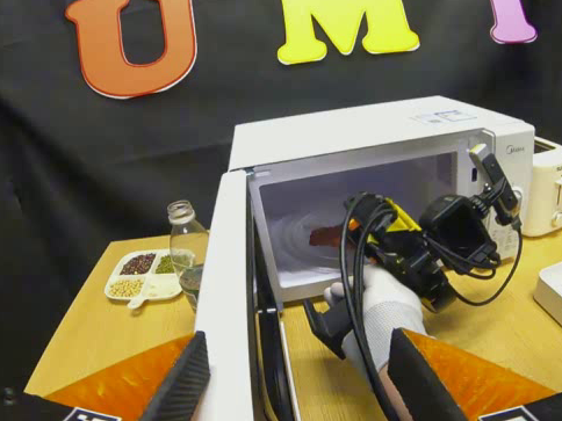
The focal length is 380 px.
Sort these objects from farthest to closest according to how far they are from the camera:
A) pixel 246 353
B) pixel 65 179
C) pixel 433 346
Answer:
1. pixel 65 179
2. pixel 246 353
3. pixel 433 346

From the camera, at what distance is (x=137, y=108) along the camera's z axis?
2.320ft

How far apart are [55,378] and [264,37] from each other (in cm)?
79.4

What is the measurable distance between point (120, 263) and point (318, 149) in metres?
0.440

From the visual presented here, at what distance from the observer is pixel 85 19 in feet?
2.004

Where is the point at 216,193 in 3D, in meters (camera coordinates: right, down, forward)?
(-0.141, -0.042, 0.800)

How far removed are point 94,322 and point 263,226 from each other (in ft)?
1.069

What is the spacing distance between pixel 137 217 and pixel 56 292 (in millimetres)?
318

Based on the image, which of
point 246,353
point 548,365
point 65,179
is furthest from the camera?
point 65,179

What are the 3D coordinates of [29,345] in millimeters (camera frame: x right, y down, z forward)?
(-598, 376, 679)

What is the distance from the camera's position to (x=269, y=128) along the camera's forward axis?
57.1 cm

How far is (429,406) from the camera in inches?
3.86

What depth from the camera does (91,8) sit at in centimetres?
60.5

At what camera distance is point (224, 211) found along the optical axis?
303 millimetres

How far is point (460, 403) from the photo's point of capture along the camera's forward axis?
3.46 inches

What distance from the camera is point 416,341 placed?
0.133 meters

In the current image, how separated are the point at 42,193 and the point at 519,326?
923 millimetres

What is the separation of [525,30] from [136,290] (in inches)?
44.48

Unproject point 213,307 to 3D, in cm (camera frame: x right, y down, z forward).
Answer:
(-3.6, 5.8, 18.5)

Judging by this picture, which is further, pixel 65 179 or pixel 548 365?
pixel 65 179

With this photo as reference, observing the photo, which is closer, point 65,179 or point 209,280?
point 209,280

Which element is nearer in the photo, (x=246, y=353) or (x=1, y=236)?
(x=246, y=353)

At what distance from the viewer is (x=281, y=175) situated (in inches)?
15.25
